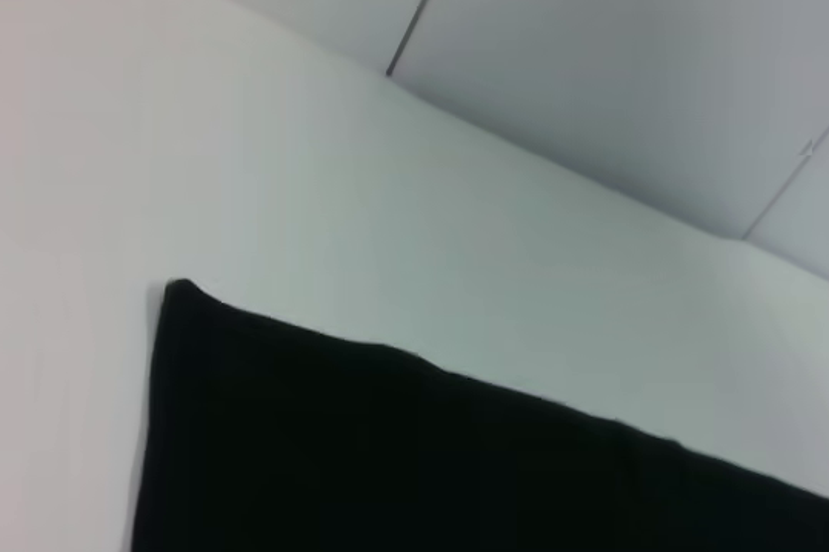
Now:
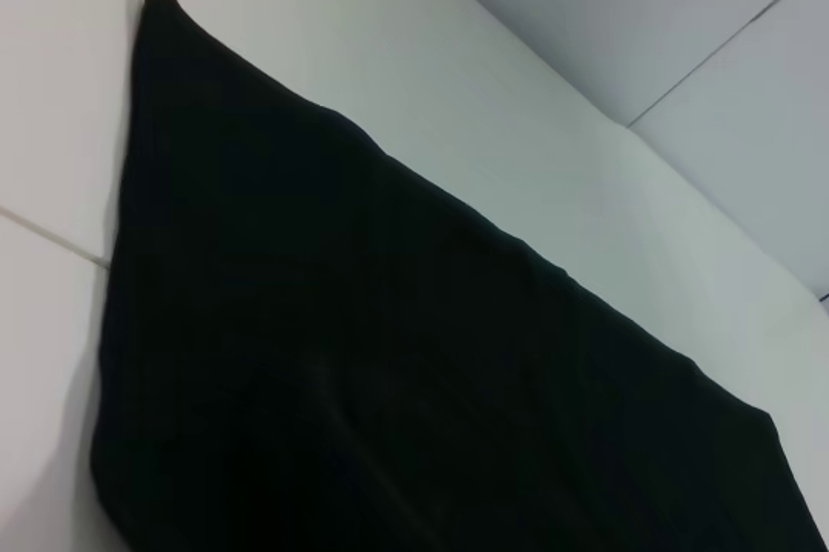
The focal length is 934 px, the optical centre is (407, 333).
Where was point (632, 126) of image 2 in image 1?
[747, 237]
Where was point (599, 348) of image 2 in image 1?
[734, 527]
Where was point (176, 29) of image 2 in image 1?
[199, 317]
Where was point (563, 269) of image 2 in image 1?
[673, 440]
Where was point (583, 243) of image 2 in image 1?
[701, 396]
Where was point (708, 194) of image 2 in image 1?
out of view
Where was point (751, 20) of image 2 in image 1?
out of view
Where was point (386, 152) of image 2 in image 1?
[447, 370]
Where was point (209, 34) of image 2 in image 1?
[238, 308]
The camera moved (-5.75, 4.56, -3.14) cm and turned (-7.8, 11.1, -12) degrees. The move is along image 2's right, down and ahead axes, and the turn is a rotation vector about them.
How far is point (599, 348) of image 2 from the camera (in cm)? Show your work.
Match in image 1: (734, 527)
Lens distortion: small
Without the rotation = (734, 527) rotated by (7.8, -11.1, 12) degrees = (507, 433)
Disparity in x = 507 − 599 = -92 px
Pixels from centre = 507 − 407 = 100 px
Depth = (focal length × move right − pixels from centre × move ahead) / disparity = (934 × (-5.75) − 100 × (-3.14)) / (-92) = (-5370.5 − (-314)) / (-92) = -5056.5 / (-92) = 55.0 cm
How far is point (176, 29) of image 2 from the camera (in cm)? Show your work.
Match in image 1: (199, 317)
Lens distortion: small
Without the rotation = (199, 317) rotated by (7.8, -11.1, 12) degrees = (17, 117)
Disparity in x = 17 − 176 = -159 px
Pixels from centre = 17 − 407 = -390 px
Depth = (focal length × move right − pixels from centre × move ahead) / disparity = (934 × (-5.75) − (-390) × (-3.14)) / (-159) = (-5370.5 − 1224.6) / (-159) = -6595.1 / (-159) = 41.5 cm
